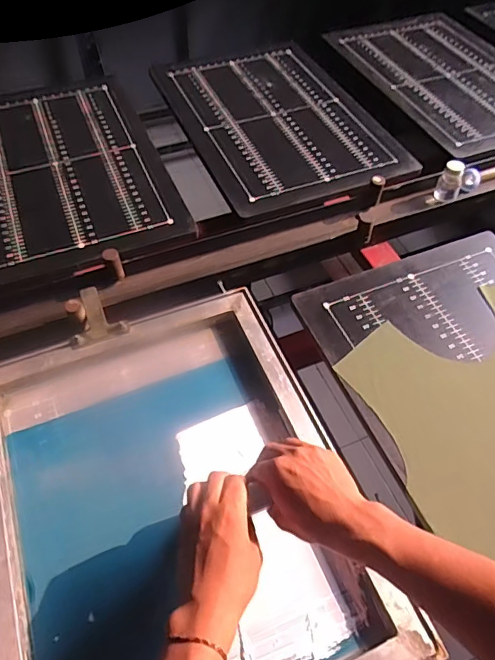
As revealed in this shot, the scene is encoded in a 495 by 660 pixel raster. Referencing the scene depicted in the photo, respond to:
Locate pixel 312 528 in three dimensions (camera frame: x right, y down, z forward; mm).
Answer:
(59, 181, 445)

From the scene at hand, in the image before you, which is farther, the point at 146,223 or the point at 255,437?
the point at 146,223

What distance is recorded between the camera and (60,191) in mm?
902

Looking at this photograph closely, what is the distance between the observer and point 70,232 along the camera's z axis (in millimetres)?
842

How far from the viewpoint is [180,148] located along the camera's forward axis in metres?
0.993

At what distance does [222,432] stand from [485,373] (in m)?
0.387

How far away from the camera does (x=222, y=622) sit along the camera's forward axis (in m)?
0.390

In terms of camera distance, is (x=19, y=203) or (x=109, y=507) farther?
(x=19, y=203)

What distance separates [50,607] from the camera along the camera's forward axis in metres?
0.516

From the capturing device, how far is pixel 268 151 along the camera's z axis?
3.223 feet

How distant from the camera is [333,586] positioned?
0.533m

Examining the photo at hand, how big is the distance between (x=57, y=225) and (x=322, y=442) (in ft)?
1.923

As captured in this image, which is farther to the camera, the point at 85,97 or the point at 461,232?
the point at 461,232

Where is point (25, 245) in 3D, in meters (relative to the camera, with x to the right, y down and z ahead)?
(-0.373, -0.143, 0.824)

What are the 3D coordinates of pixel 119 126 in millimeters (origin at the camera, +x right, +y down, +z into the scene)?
(-267, -422, 1016)

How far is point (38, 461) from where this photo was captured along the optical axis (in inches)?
24.11

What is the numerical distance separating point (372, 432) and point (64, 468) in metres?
0.394

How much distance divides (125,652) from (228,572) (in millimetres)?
183

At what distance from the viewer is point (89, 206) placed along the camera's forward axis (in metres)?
0.879

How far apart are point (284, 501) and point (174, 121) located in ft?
2.868

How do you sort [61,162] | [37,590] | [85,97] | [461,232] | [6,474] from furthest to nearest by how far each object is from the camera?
[461,232], [85,97], [61,162], [6,474], [37,590]

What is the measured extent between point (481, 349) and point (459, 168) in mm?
338

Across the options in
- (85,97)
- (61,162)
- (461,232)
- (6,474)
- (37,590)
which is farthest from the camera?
(461,232)
